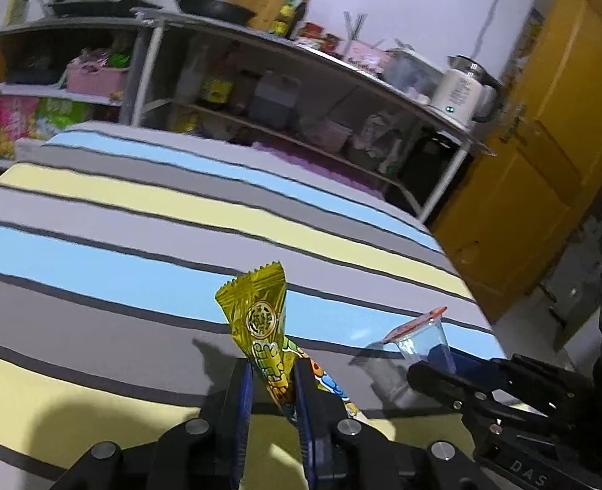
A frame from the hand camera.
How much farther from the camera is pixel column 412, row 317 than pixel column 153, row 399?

~15.1 cm.

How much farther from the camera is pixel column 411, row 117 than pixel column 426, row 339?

~104.5 cm.

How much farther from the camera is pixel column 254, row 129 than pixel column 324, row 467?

~108.8 cm.

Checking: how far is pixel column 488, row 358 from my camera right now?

~27.9 cm.

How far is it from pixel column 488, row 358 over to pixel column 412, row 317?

~11.7 cm.

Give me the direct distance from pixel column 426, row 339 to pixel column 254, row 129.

~113.7 cm.

